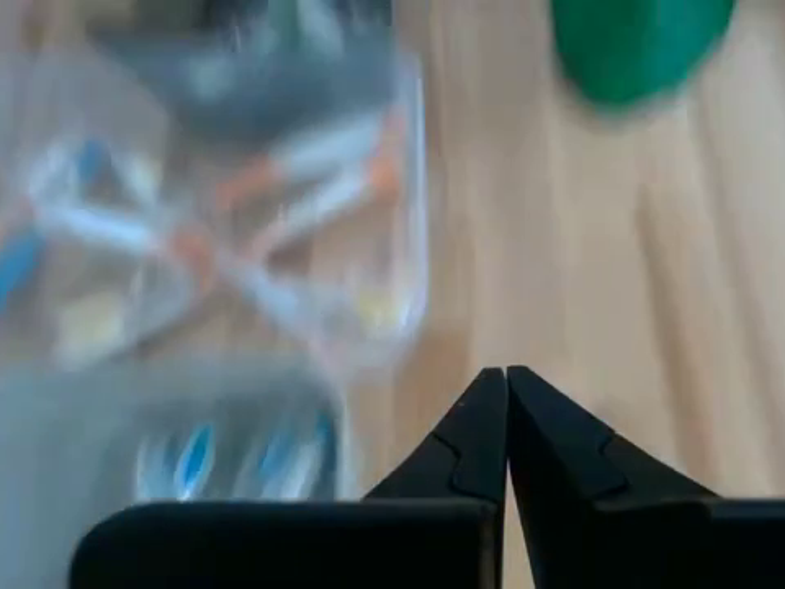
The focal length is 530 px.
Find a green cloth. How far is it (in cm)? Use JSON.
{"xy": [635, 43], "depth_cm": 29.9}
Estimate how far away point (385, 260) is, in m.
0.28
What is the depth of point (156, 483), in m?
0.24
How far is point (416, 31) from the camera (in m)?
0.34
